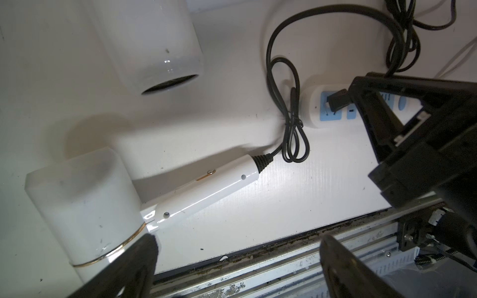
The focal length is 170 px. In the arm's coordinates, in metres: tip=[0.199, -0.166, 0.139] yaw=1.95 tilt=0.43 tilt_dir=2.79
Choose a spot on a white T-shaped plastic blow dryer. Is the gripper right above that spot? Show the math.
White T-shaped plastic blow dryer: pixel (201, 191)
Spot straight below the gripper: (212, 184)
Offset right in the picture ~ -0.012 m
Offset up in the picture ~ -0.007 m
Picture right, in the arm's axes = (cos(yaw), sin(yaw)) = (cos(1.95), sin(1.95)) = (-0.370, 0.929)
Picture up, in the arm's axes = (-sin(yaw), cos(yaw)) = (-0.929, -0.370)
Move = offset right * picture right + offset up * picture up = -0.012 * (-0.370, 0.929) + (-0.007) * (-0.929, -0.370) = (0.011, -0.009) m
Target = tip + move = (0.199, -0.166) + (0.011, -0.009) = (0.210, -0.175) m
Distance to move = sqrt(0.011**2 + (-0.009)**2) = 0.014 m
Lined up (within 0.02 m)? 0.014 < 0.02, so yes
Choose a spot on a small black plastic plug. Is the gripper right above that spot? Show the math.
Small black plastic plug: pixel (337, 101)
Spot straight below the gripper: (212, 184)
Offset right in the picture ~ 0.150 m
Offset up in the picture ~ 0.085 m
Picture right, in the arm's axes = (cos(yaw), sin(yaw)) = (cos(1.95), sin(1.95)) = (-0.370, 0.929)
Picture up, in the arm's axes = (-sin(yaw), cos(yaw)) = (-0.929, -0.370)
Move = offset right * picture right + offset up * picture up = 0.150 * (-0.370, 0.929) + 0.085 * (-0.929, -0.370) = (-0.134, 0.108) m
Target = tip + move = (0.199, -0.166) + (-0.134, 0.108) = (0.065, -0.058) m
Distance to move = sqrt((-0.134)**2 + 0.108**2) = 0.172 m
Lined up (within 0.02 m)? 0.172 >= 0.02, so no
